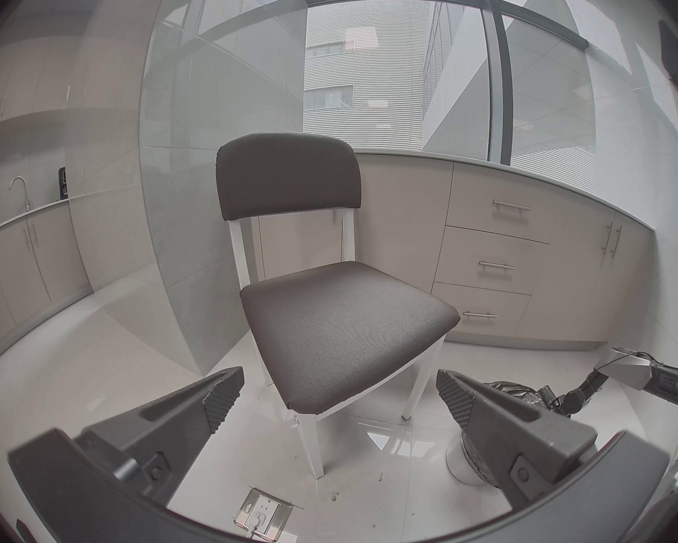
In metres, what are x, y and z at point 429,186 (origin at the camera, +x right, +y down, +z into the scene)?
(0.308, -0.288, 0.642)

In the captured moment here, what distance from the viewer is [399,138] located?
40.79 inches

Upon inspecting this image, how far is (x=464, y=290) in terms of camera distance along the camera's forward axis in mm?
749

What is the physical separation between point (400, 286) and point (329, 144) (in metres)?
0.409

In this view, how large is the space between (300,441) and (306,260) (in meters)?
0.668

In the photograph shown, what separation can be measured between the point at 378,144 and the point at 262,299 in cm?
110.7

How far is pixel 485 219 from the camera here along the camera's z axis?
62.7cm

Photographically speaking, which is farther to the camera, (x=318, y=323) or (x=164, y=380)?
(x=164, y=380)

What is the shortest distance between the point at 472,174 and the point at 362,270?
1.653ft

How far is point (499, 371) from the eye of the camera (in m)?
0.723

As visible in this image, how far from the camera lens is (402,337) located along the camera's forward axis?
0.316 meters

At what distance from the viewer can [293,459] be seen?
0.449 metres

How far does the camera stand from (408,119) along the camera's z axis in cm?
97.4

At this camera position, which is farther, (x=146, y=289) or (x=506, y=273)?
(x=506, y=273)

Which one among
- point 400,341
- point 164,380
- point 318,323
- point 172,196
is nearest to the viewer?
point 400,341

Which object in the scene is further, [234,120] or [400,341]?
[234,120]

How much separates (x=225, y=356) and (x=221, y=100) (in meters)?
1.009

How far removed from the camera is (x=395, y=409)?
2.008ft

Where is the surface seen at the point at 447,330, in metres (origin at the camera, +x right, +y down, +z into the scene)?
(0.205, 0.112, 0.357)

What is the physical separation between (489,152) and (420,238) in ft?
2.679

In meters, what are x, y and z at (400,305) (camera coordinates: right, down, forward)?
(0.121, 0.067, 0.399)

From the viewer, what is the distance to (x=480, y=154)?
3.062 feet

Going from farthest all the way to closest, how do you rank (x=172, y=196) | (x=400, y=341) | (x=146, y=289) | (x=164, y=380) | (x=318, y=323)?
1. (x=164, y=380)
2. (x=146, y=289)
3. (x=172, y=196)
4. (x=318, y=323)
5. (x=400, y=341)
